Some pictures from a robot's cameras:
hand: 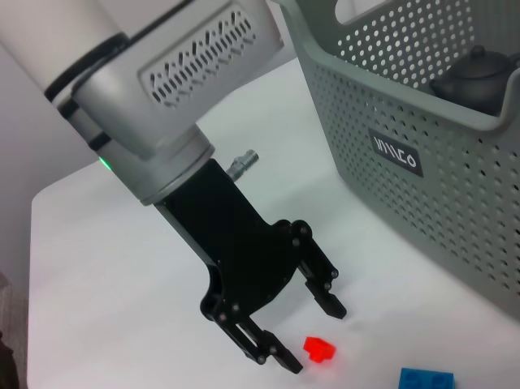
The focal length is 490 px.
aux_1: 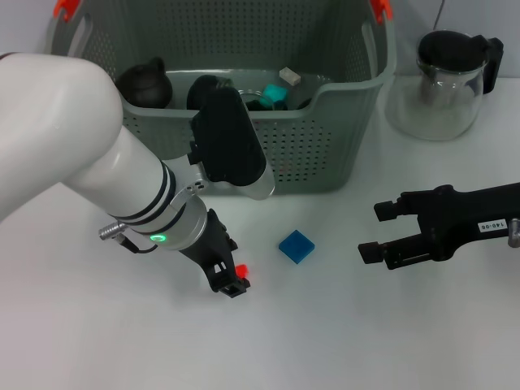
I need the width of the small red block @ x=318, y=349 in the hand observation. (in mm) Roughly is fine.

22 mm

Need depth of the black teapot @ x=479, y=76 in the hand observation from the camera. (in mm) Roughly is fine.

468 mm

